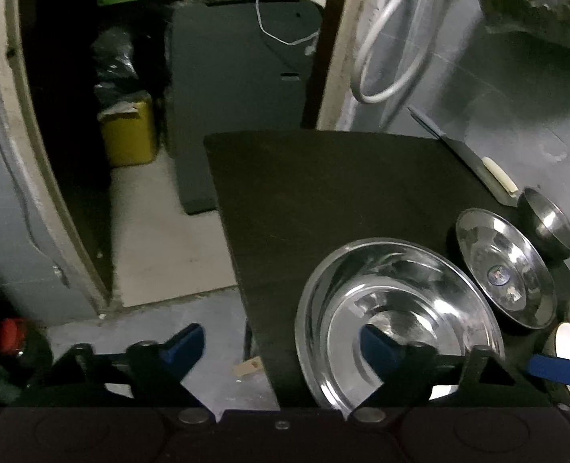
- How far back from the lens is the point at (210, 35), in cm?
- 73 cm
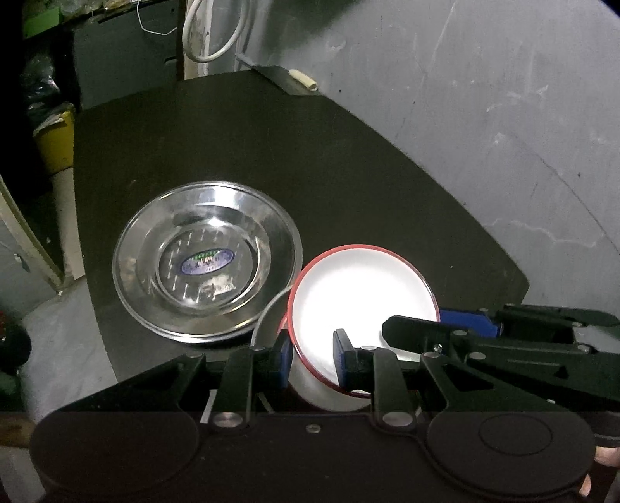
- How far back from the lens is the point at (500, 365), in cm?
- 8 cm
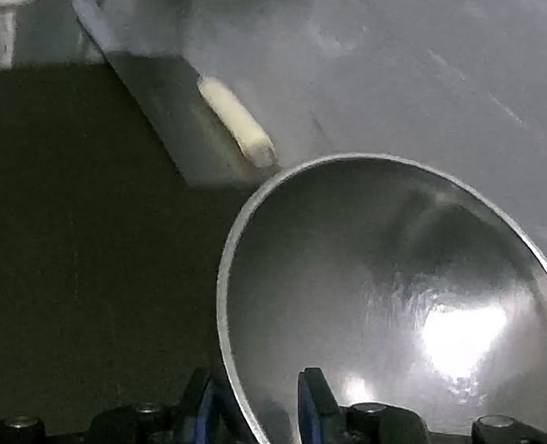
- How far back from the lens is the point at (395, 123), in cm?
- 34 cm
